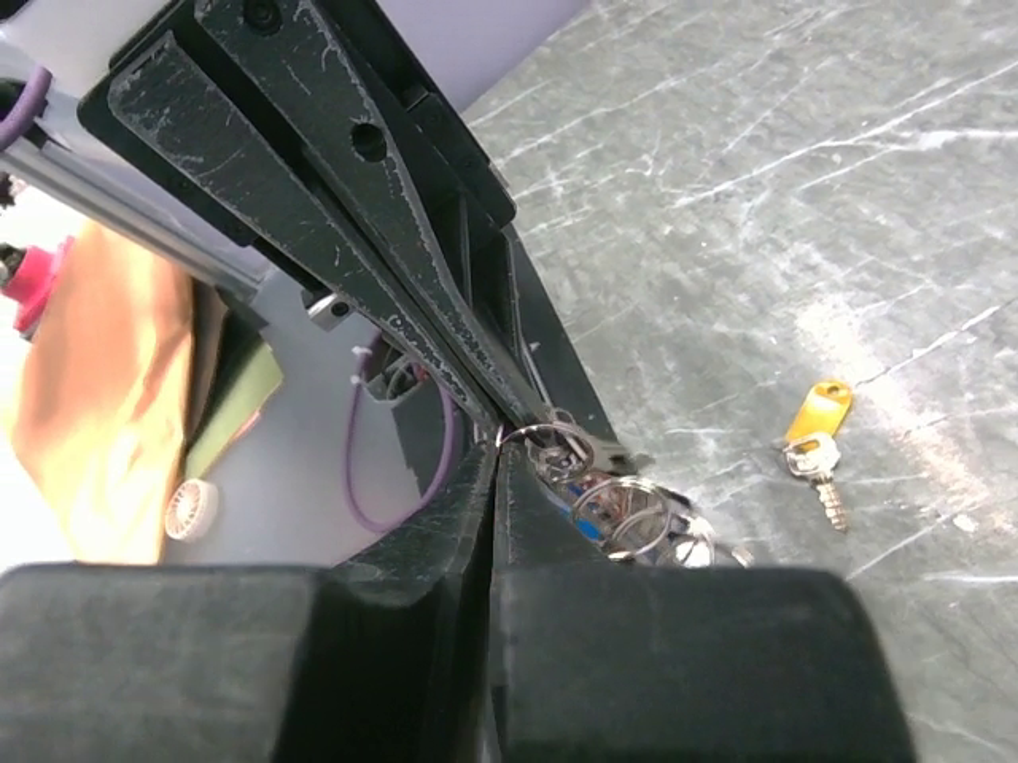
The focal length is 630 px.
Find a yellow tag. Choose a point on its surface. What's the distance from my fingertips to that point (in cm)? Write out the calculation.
Where the fingertips would meet: pixel (498, 456), depth ≈ 14.9 cm
Yellow tag: pixel (829, 401), depth ≈ 34.6 cm
Forward = object depth − fingertip depth = 34.6 − 14.9 = 19.7 cm
Right of the fingertips ≈ 17.7 cm
Down from the fingertips ≈ -0.6 cm
Straight-line distance = √(forward² + right² + down²) = √(19.7² + 17.7² + (-0.6)²) = 26.5 cm
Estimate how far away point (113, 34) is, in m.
0.138
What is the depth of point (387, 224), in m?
0.146
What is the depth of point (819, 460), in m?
0.337
